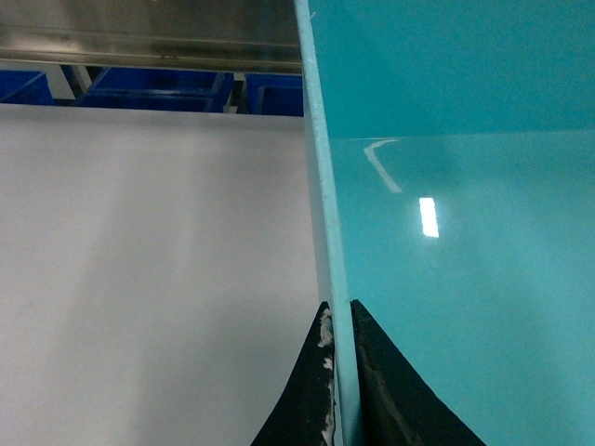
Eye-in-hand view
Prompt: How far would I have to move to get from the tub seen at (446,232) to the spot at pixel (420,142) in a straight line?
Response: About 5.6 centimetres.

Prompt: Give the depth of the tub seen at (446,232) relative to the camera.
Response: About 20.2 centimetres.

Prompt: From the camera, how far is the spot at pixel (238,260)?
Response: About 34.2 centimetres.

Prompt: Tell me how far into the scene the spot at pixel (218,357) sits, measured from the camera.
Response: About 28.8 centimetres.

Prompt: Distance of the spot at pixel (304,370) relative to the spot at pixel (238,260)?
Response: About 27.7 centimetres.

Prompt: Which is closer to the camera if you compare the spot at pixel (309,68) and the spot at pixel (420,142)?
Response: The spot at pixel (309,68).

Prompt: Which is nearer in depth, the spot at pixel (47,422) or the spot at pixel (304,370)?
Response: The spot at pixel (304,370).

